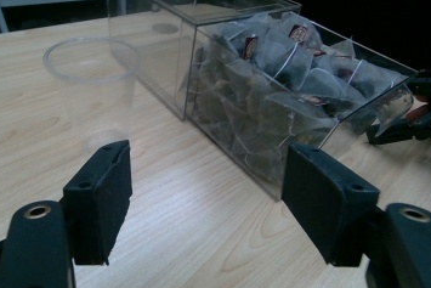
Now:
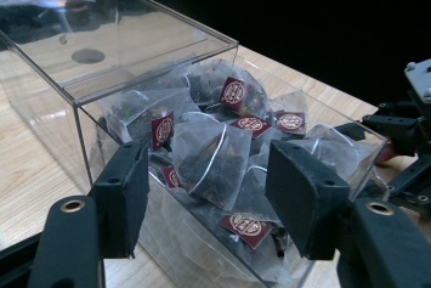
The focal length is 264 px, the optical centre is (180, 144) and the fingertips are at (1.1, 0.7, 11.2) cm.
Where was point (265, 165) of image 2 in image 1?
[324, 69]
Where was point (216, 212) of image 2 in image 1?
[288, 93]
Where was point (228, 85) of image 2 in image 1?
[294, 30]
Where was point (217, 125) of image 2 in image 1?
[290, 44]
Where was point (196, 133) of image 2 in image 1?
[275, 48]
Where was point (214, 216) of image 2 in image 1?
[287, 94]
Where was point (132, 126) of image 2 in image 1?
[233, 41]
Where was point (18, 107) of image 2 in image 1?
[120, 55]
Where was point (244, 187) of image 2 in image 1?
[307, 82]
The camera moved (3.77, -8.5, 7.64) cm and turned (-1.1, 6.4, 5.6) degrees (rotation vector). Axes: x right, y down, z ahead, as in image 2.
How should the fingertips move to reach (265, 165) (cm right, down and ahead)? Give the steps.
Same point in image 1: (324, 69)
Lens distortion: small
Corrected for the turn = (324, 69) rotated by (1.1, -6.4, -5.6) degrees = (281, 56)
Shift in y = 56 - 165 = -109 px
Pixels from centre = 56 - 144 = -88 px
Depth = (focal length * move down - pixels from centre * move ahead) / shift = (264 * (-8.5) - (-88) * 7.64) / (-109) = (-2244 - (-672.32)) / (-109) = -1571.68 / (-109) = 14.4 cm
Right of the camera = (x - centre x) * depth / focal length = (265 - 180) * 14.4 / 264 = 4.6 cm
Down from the camera = (y - centre y) * depth / focal length = (165 - 144) * 14.4 / 264 = 1.1 cm
Offset = (right, down, depth) - fingertips = (4.6, 1.1, 14.4) - (1.1, 0.7, 11.2) = (3.5, 0.4, 3.2) cm
Between the fingers? no
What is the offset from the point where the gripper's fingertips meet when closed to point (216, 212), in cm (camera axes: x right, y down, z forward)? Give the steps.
Same point in image 1: (288, 93)
Lens distortion: small
Corrected for the turn = (288, 93) rotated by (1.1, -6.4, -5.6) degrees = (250, 81)
Shift in y = 81 - 212 = -131 px
Pixels from centre = 81 - 144 = -63 px
Depth = (focal length * move down - pixels from centre * move ahead) / shift = (264 * (-8.5) - (-63) * 7.64) / (-131) = (-2244 - (-481.32)) / (-131) = -1762.68 / (-131) = 13.5 cm
Right of the camera = (x - centre x) * depth / focal length = (216 - 180) * 13.5 / 264 = 1.8 cm
Down from the camera = (y - centre y) * depth / focal length = (212 - 144) * 13.5 / 264 = 3.5 cm
Offset = (right, down, depth) - fingertips = (1.8, 3.5, 13.5) - (1.1, 0.7, 11.2) = (0.7, 2.8, 2.3) cm
Between the fingers? no
